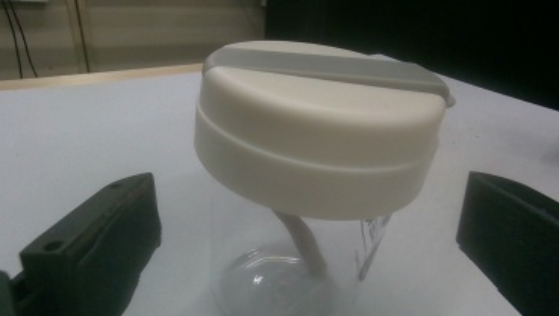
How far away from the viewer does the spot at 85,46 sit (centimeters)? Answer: 129.8 cm
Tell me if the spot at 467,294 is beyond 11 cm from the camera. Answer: yes
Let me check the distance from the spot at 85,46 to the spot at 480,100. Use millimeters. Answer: 1383 mm
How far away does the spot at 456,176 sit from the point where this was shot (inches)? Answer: 12.1 in
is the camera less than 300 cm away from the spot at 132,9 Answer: yes
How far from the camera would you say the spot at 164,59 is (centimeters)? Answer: 153.0 cm
